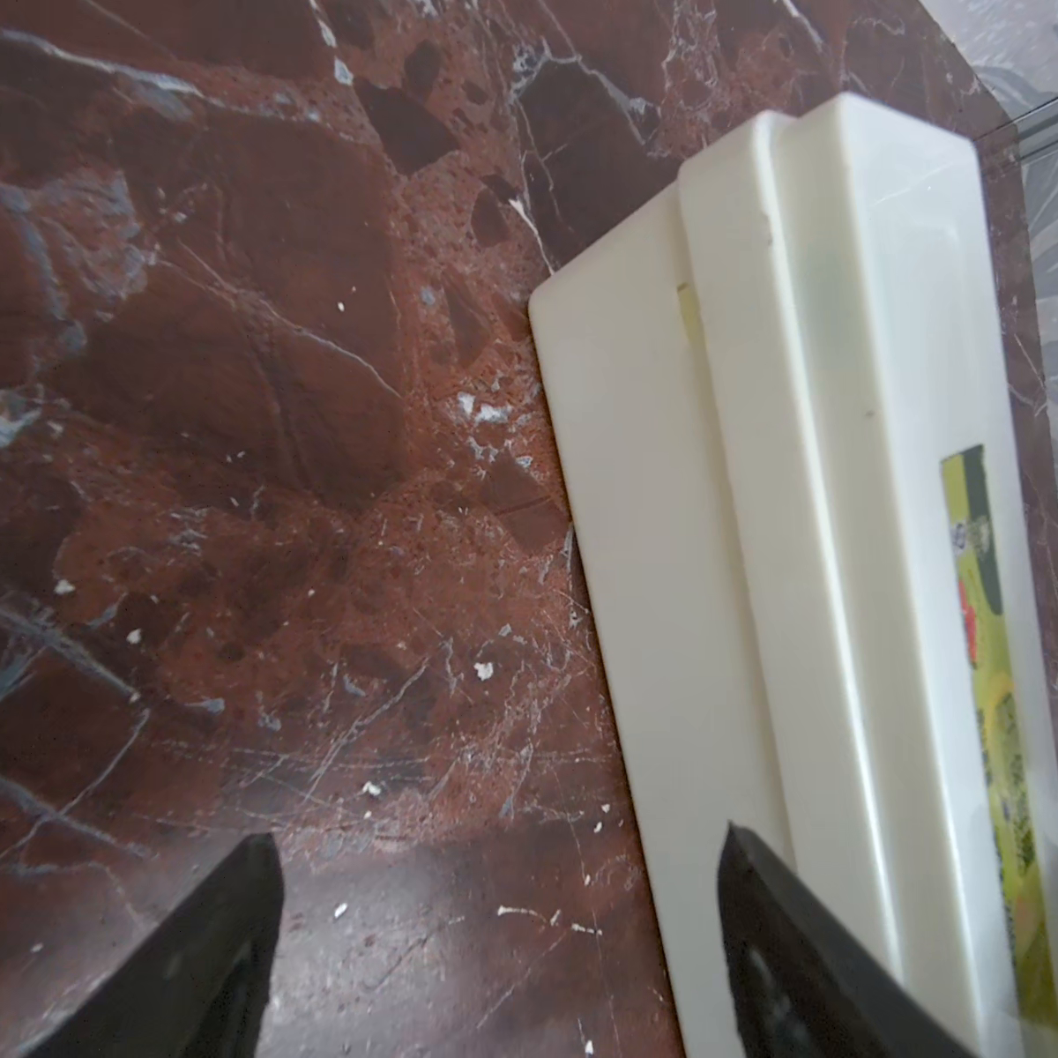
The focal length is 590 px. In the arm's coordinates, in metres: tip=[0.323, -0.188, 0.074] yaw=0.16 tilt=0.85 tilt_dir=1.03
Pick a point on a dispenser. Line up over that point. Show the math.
Dispenser: pixel (845, 459)
Spot straight below the gripper: (345, 780)
Offset right in the image ≈ 0.066 m
Offset up in the image ≈ 0.065 m
Image right, in the arm's axes = (cos(yaw), sin(yaw)) = (cos(0.16), sin(0.16)) = (0.987, 0.159)
Image up, in the arm's axes = (-sin(yaw), cos(yaw)) = (-0.159, 0.987)
Move = offset right · image right + offset up · image up = 0.066 · (0.987, 0.159) + 0.065 · (-0.159, 0.987) = (0.055, 0.075) m
Goal = tip + move = (0.323, -0.188) + (0.055, 0.075) = (0.378, -0.113) m
Length of the move = √(0.055² + 0.075²) = 0.093 m
Lined up before moving (within 0.02 m)? 0.093 ≥ 0.02, so no
